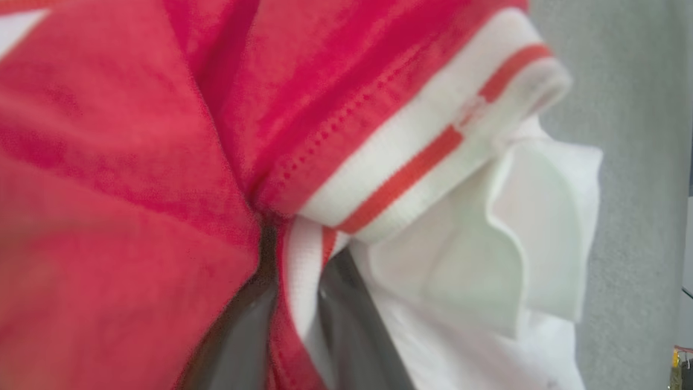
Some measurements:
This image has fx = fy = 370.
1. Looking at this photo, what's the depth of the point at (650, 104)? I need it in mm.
183 mm
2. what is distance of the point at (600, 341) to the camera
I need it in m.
0.136 m
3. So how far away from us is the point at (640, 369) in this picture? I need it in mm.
153 mm
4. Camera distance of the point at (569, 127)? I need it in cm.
14.1 cm
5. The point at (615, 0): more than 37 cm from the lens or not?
no
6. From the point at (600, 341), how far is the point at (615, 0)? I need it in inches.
5.9 in
